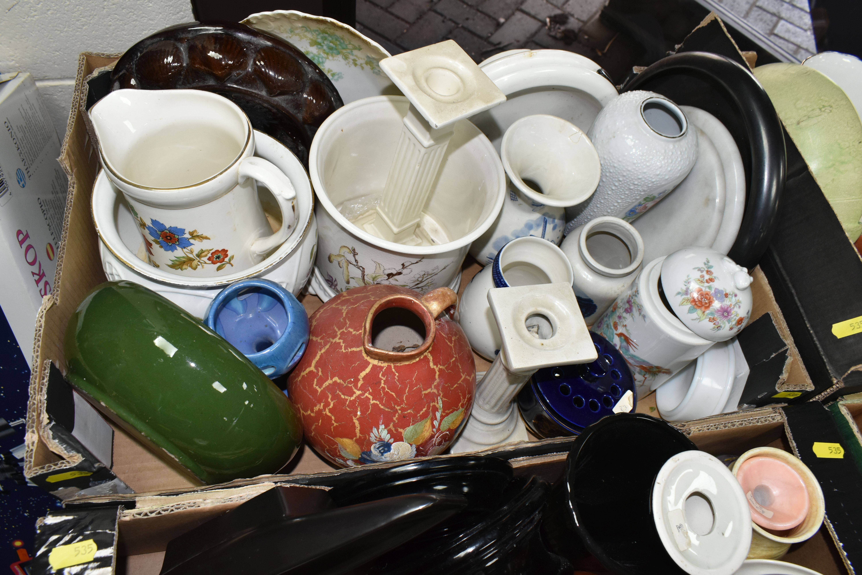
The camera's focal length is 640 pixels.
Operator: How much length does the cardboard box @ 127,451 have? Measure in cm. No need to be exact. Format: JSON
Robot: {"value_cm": 62}
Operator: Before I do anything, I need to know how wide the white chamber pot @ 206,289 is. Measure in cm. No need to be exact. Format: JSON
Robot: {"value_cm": 17}
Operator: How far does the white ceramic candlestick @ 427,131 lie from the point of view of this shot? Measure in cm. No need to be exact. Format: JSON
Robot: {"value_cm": 49}
